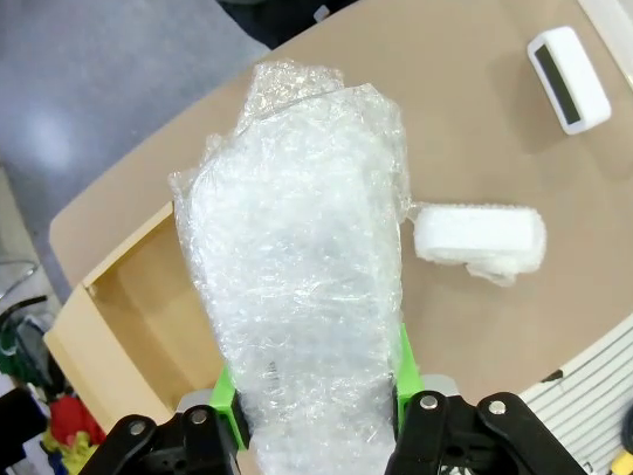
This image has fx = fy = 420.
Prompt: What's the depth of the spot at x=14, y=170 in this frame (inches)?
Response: I'd say 64.9 in.

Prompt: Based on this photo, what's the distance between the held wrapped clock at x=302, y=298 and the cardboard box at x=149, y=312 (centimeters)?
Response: 55.3 cm or so.

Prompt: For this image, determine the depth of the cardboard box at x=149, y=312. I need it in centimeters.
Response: The cardboard box at x=149, y=312 sits about 59.7 cm away.

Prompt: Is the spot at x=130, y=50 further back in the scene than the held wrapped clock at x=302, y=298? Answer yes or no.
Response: yes

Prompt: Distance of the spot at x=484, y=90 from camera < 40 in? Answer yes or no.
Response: yes

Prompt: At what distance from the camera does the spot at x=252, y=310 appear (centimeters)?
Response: Roughly 11.4 cm from the viewpoint.

